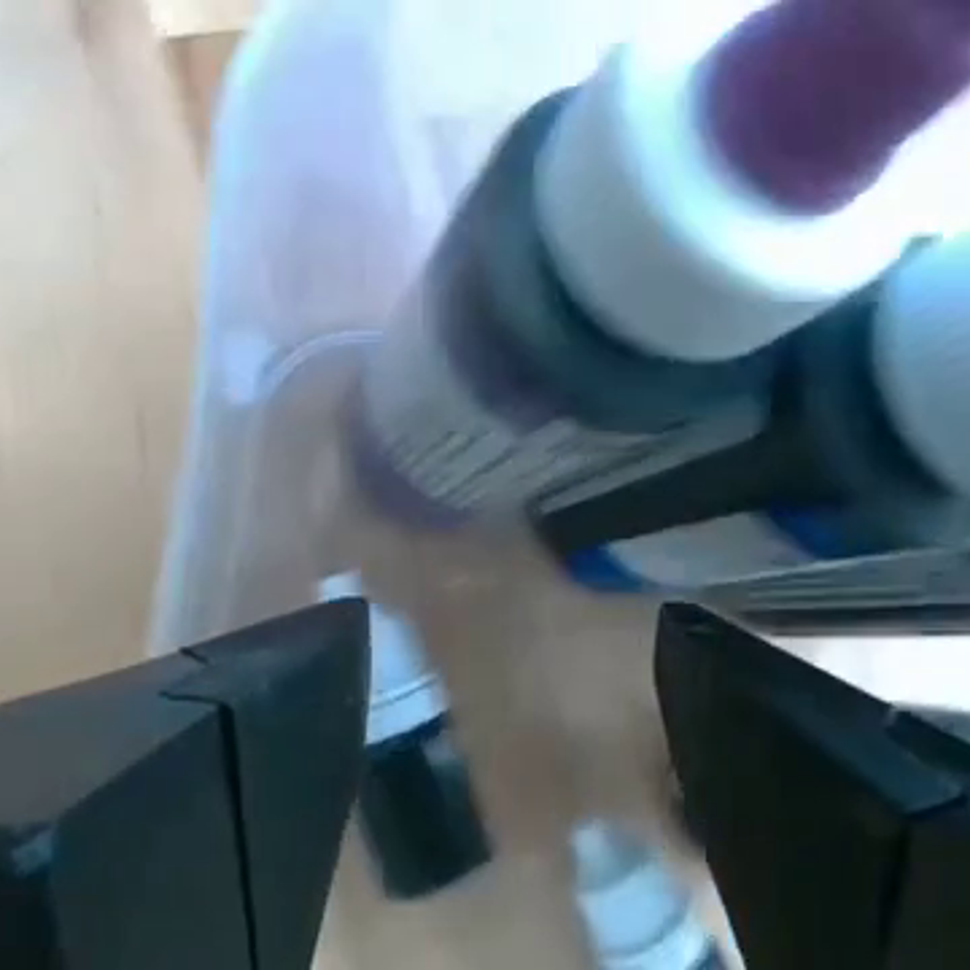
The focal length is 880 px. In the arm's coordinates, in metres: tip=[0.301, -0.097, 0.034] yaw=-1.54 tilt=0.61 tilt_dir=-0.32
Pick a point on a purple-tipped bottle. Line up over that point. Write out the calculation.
Purple-tipped bottle: at (696, 216)
Spot straight below the gripper: (440, 646)
Error right in the picture ≈ -0.005 m, after correcting for the viewing angle (in raw pixels, the point is right of the landing spot)
Error up in the picture ≈ 0.028 m
Picture right, in the arm's axes = (cos(yaw), sin(yaw)) = (cos(-1.54), sin(-1.54)) = (0.031, -1.000)
Picture up, in the arm's axes = (-sin(yaw), cos(yaw)) = (1.000, 0.031)
Move = error right × picture right + error up × picture up = -0.005 × (0.031, -1.000) + 0.028 × (1.000, 0.031) = (0.028, 0.006) m
Goal = tip + move = (0.301, -0.097) + (0.028, 0.006) = (0.329, -0.091) m
Length of the move = √(0.028² + 0.006²) = 0.029 m
Lined up before moving (within 0.02 m)? 0.029 ≥ 0.02, so no
